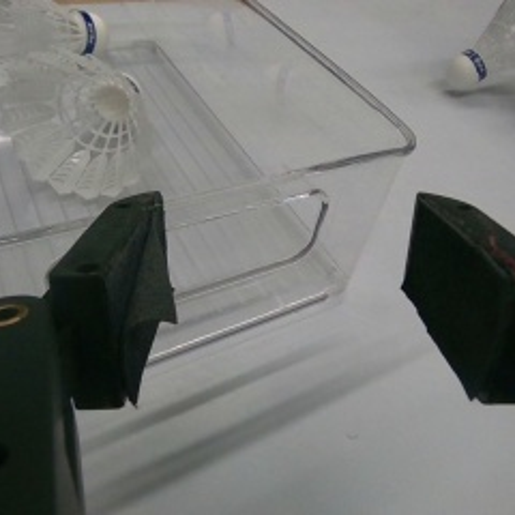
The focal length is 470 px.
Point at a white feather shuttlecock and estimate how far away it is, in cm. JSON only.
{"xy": [74, 123], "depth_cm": 23.9}
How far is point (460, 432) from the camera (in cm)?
17.0
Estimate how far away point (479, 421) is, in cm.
17.5
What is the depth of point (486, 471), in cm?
16.2
